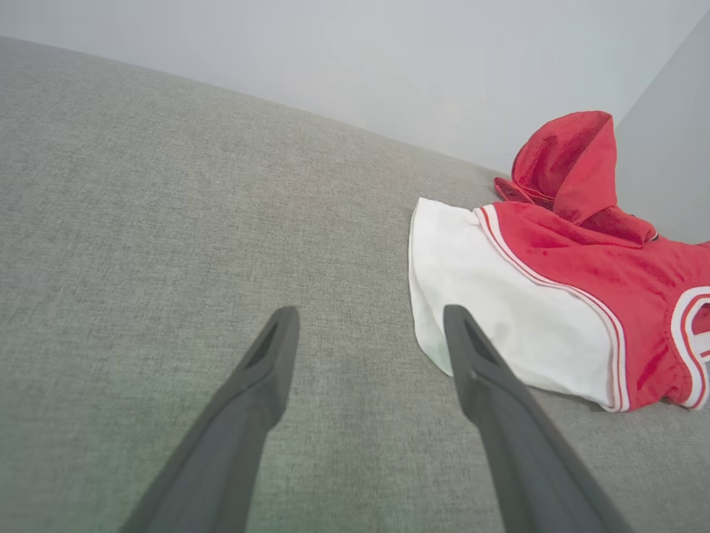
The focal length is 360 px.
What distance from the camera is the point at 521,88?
554 mm

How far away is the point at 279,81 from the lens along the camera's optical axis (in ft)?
1.694

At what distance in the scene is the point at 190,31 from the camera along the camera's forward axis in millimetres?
460

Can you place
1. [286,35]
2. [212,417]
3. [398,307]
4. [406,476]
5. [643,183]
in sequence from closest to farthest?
[212,417] → [406,476] → [398,307] → [286,35] → [643,183]

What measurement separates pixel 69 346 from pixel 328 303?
10.1 cm

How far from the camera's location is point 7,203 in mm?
168

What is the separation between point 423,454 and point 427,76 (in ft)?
1.748

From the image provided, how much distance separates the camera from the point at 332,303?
180 millimetres

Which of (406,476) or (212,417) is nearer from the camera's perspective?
(212,417)

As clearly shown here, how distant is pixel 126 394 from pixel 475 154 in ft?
2.063

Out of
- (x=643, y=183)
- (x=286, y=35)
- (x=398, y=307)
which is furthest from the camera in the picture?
(x=643, y=183)

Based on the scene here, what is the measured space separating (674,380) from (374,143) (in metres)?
0.284

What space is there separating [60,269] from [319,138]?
208 millimetres

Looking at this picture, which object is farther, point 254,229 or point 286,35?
point 286,35

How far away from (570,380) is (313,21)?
1.649ft

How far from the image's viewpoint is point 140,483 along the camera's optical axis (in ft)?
0.377

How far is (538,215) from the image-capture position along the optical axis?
0.262 metres

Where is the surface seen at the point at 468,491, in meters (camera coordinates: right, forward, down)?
(0.045, 0.143, 0.090)

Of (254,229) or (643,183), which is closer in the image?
(254,229)

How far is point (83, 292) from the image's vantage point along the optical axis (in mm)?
149

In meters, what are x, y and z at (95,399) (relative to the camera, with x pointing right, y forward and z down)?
(-0.088, 0.126, 0.045)

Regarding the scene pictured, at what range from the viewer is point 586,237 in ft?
0.847

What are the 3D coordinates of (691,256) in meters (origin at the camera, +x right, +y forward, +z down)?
(0.272, 0.273, -0.008)
